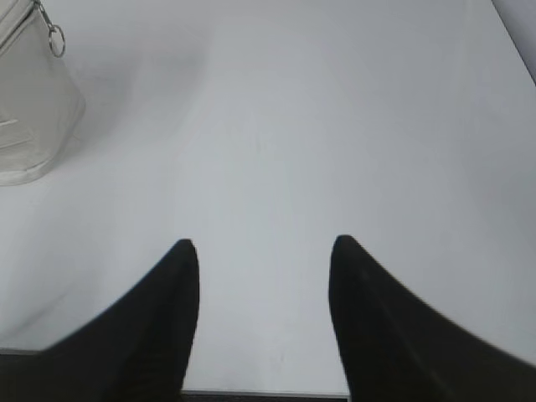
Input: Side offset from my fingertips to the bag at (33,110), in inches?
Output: Left 8.1 in
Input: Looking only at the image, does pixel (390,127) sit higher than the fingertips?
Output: Yes
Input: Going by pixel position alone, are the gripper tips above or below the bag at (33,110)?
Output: Below
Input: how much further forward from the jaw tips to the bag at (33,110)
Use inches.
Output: About 11.0 in
